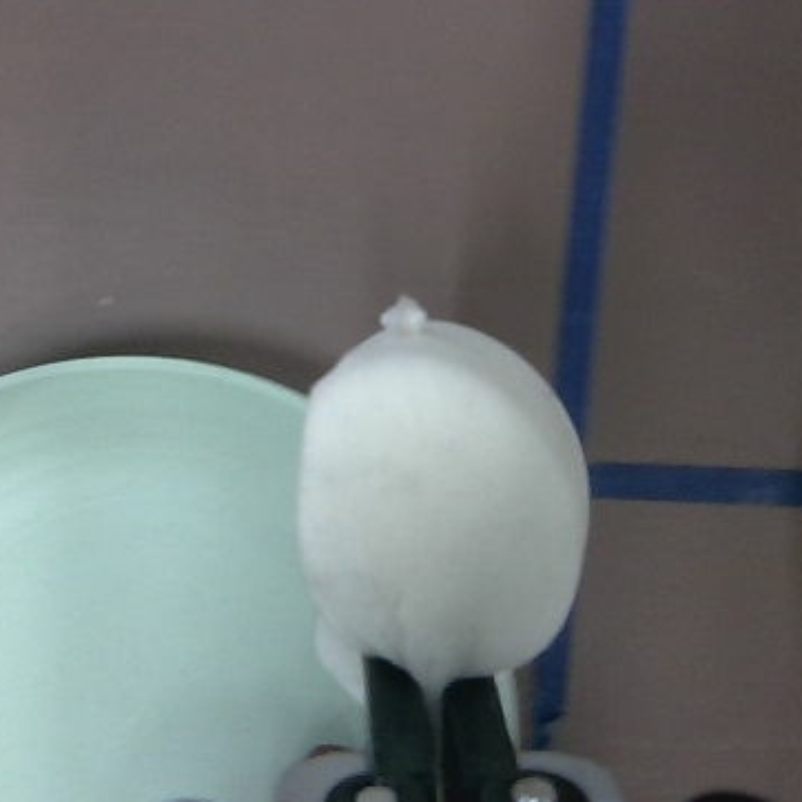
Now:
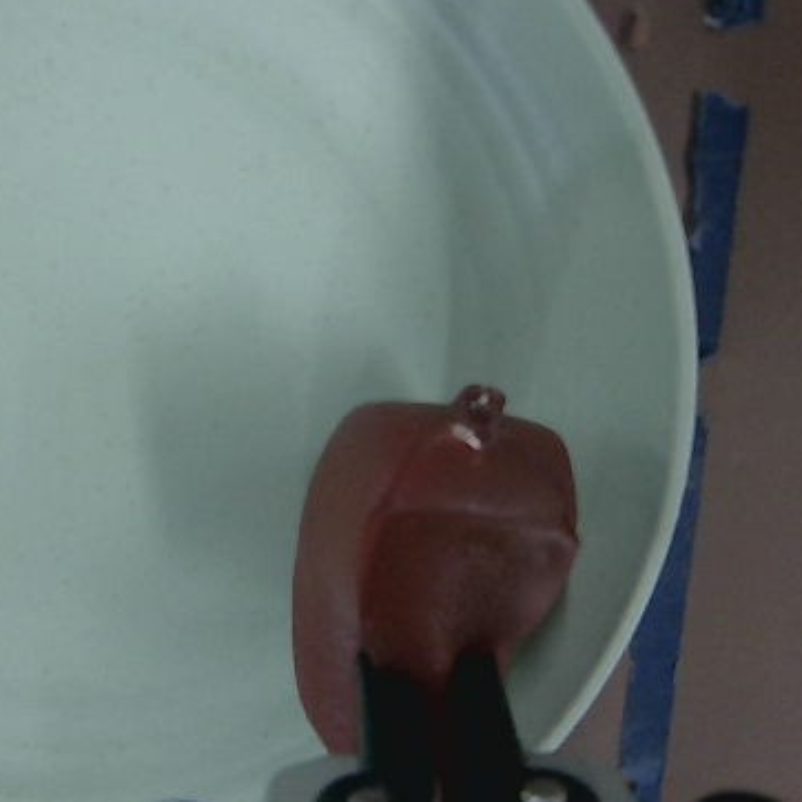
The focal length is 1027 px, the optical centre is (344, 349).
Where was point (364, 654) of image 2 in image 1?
moved
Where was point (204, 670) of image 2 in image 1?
out of view
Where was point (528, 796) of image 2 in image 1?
on the gripper
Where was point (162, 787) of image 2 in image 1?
out of view
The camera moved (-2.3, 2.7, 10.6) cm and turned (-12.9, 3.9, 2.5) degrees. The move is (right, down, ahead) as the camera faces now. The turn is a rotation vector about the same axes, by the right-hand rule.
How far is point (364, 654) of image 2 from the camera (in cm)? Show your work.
In image 1: it moved, so can't triangulate
Depth by eye ~ 13.9 cm
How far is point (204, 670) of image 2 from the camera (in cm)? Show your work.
In image 1: out of view, so can't triangulate
Depth by eye ~ 19.4 cm
